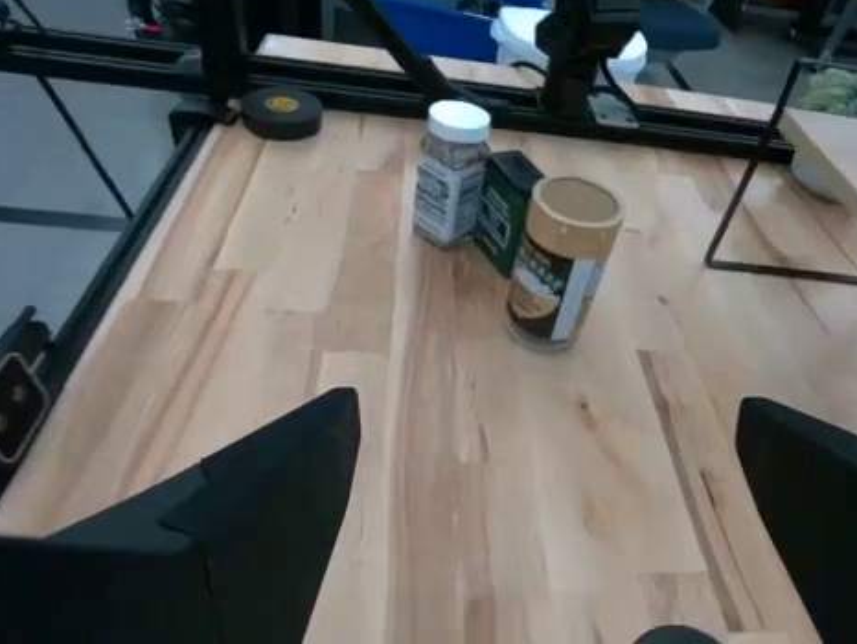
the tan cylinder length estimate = 11.5 cm
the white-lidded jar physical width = 5.1 cm
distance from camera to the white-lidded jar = 43.1 cm
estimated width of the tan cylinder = 5.4 cm
